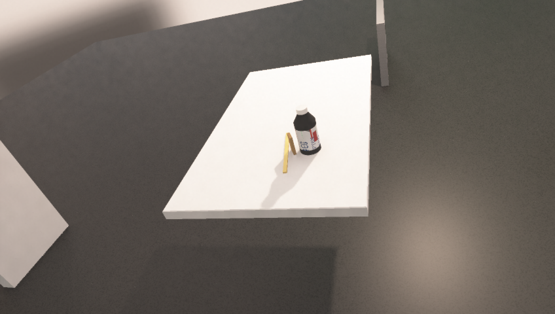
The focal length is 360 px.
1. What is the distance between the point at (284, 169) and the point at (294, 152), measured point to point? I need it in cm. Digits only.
6.7
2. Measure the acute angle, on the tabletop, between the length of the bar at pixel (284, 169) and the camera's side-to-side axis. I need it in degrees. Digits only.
86
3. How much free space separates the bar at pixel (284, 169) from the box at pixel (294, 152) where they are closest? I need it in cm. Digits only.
0.7
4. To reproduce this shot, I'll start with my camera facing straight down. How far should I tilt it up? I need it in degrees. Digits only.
56
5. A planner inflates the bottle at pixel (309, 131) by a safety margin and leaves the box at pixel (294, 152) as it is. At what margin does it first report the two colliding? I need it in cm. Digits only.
1.2
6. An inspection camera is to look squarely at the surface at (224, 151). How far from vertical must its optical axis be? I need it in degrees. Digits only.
0
